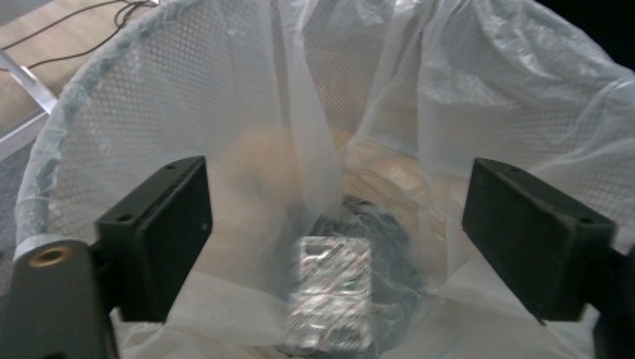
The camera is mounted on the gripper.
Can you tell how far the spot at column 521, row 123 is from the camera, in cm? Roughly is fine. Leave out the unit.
17
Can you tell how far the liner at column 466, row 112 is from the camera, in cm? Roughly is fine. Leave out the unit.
19
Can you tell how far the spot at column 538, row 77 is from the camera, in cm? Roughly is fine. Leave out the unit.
15
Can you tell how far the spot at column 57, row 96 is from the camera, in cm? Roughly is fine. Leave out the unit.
145
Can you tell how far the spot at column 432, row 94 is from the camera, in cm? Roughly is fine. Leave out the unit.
20
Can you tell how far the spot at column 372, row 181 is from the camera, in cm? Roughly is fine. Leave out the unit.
33
